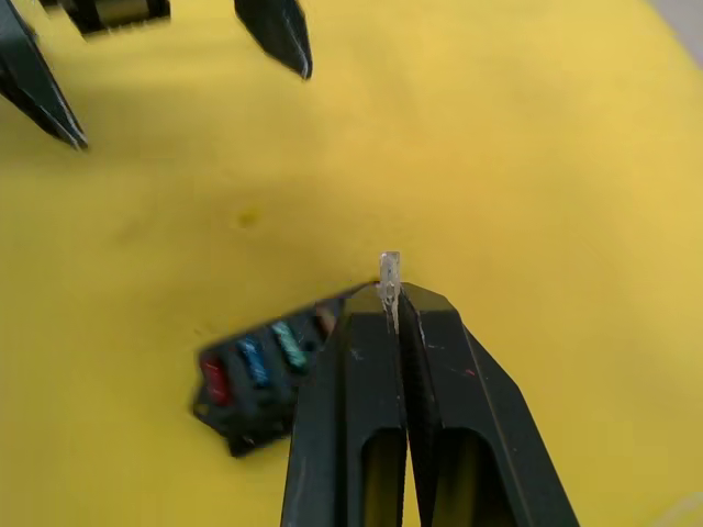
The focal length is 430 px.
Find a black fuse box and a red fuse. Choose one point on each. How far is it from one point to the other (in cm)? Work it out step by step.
Black fuse box: pixel (255, 370), depth ~ 17.5 cm
Red fuse: pixel (213, 368), depth ~ 17.8 cm
Gap in the image plane ~ 1.8 cm
Depth gap = 17.8 - 17.5 = 0.3 cm
Distance = sqrt(gap in the image plane**2 + depth gap**2) = sqrt(1.8**2 + 0.3**2) = 1.8 cm
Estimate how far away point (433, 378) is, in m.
0.07
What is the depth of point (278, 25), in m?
0.17
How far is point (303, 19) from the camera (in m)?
0.18
